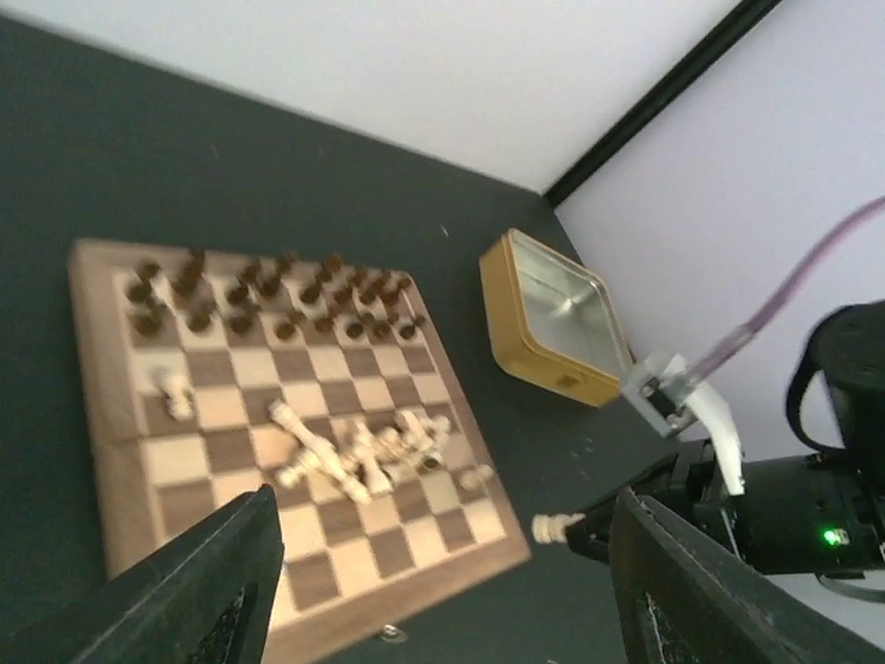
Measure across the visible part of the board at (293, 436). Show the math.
True size: about 28.9 cm
Opposite edges: (96, 463), (472, 413)
Size in the image = sqrt((472 - 96)^2 + (463 - 413)^2) = 379 px
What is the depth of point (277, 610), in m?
0.304
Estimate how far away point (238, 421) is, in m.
0.351
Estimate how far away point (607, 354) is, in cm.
70.4
